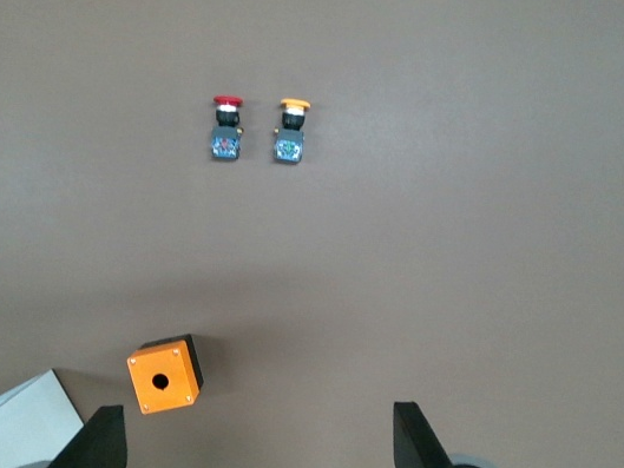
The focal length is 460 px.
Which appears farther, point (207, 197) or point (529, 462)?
point (529, 462)

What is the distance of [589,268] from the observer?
25.09 inches

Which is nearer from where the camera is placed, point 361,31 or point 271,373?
point 361,31

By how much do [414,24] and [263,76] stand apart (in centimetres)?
20.6

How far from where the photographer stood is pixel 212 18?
0.596 m

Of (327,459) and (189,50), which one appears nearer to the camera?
(189,50)

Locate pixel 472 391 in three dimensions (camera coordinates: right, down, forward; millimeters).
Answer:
(227, 225, 652)

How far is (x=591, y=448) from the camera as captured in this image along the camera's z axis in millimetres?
663

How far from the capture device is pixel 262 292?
0.632 meters

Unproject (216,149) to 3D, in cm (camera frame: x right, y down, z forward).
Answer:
(-12.4, -10.9, 58.6)

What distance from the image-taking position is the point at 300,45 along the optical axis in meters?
0.602

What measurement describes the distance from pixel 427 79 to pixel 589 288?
1.185 feet

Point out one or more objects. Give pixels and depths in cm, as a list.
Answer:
- red button (225, 126): 59.6 cm

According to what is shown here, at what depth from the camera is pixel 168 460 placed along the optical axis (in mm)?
653

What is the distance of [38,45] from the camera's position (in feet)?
1.951

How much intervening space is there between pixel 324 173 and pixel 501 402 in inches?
16.16

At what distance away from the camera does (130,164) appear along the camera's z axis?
61.2 centimetres

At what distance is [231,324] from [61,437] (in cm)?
26.8
